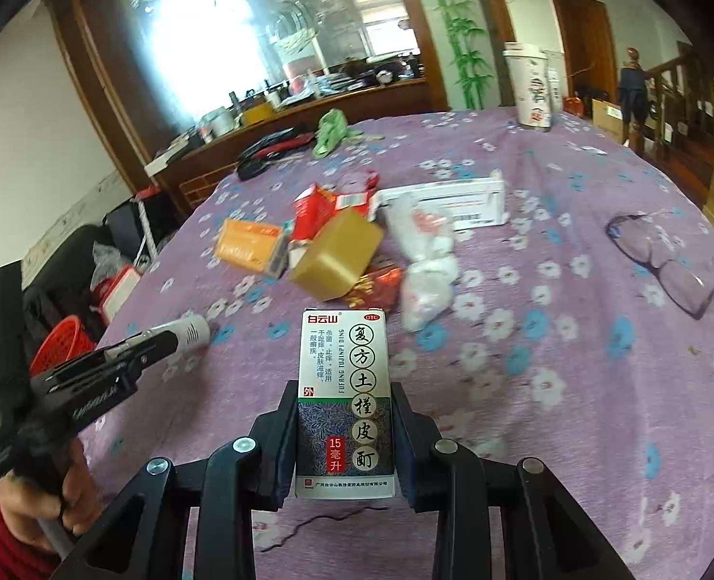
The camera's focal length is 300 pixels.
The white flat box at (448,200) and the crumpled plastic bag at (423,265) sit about 8.5cm from each other.
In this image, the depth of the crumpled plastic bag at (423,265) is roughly 20.0cm.
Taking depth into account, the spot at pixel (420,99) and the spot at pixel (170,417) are 92.9cm apart.
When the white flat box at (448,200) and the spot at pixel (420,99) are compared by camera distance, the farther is the spot at pixel (420,99).
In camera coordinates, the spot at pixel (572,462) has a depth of 10.5cm.
